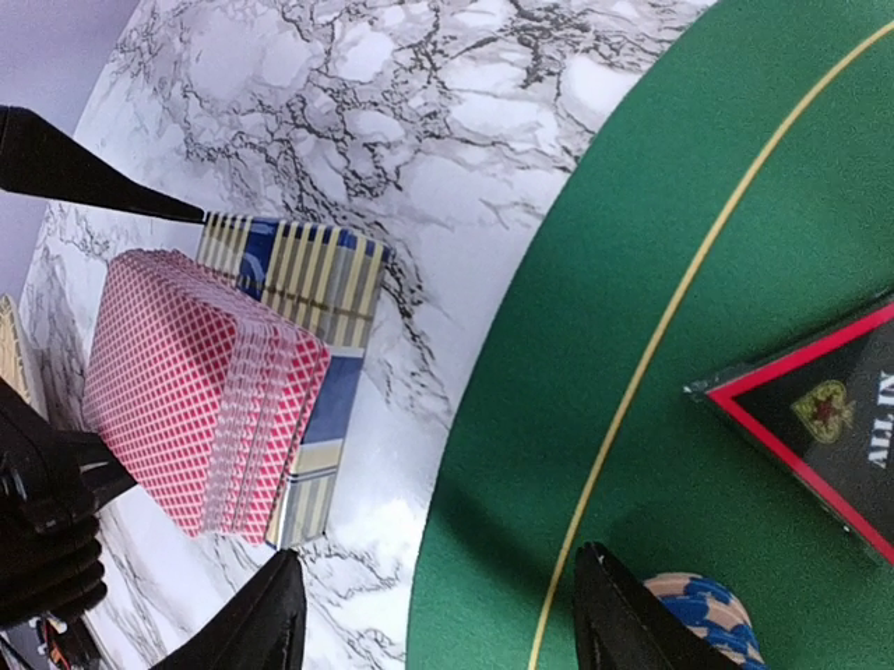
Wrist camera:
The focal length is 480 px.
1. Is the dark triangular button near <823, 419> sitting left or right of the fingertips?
right
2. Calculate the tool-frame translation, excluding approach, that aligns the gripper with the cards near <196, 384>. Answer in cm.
left by 6.2 cm / up by 2.6 cm
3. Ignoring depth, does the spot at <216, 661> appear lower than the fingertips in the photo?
yes
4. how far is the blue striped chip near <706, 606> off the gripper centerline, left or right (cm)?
right by 5.5 cm
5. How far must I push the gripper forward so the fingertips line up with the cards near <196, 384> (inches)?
about 1.4 in
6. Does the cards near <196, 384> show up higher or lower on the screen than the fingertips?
higher
